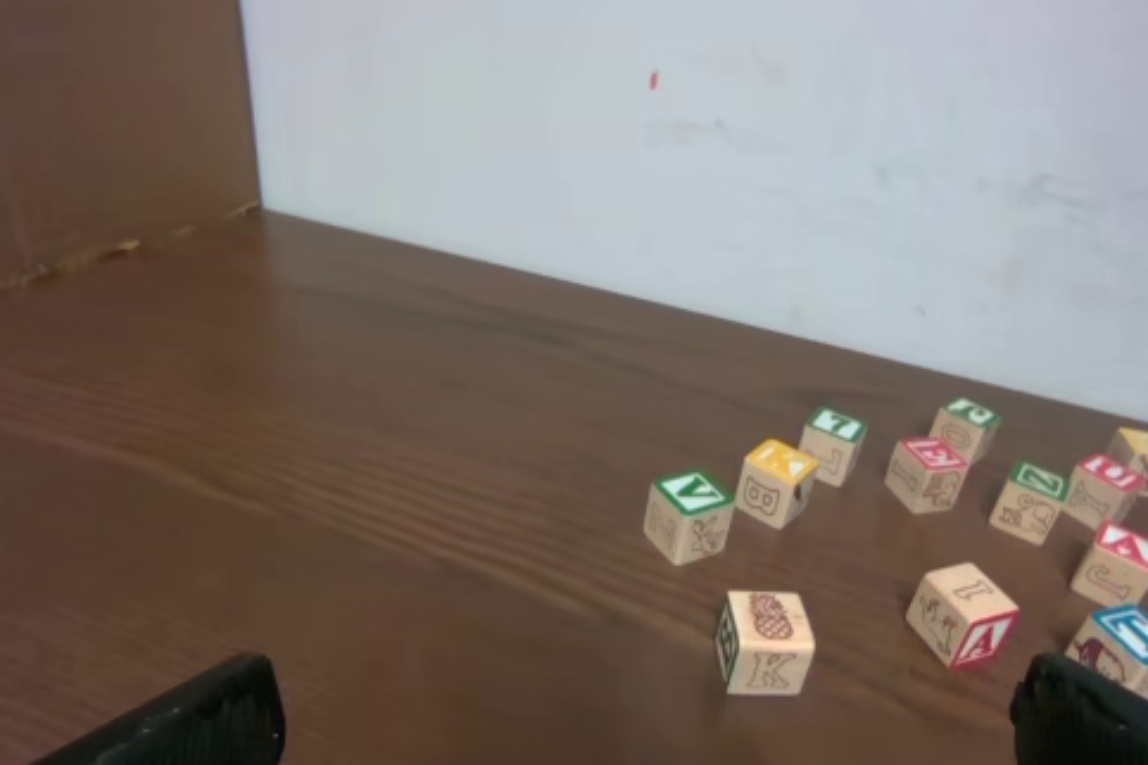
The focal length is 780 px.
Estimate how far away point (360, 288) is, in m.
0.588
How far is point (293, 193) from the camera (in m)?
0.694
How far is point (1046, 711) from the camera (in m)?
0.089
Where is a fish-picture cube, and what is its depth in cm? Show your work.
Location: (766, 642)
Edges: (765, 592), (765, 694)
Size in pixels = 694 - 592 = 102 px
Actual size ≈ 4.0 cm
Depth = focal length * actual size / size in pixels = 780 * 4.0 / 102 = 30.6 cm
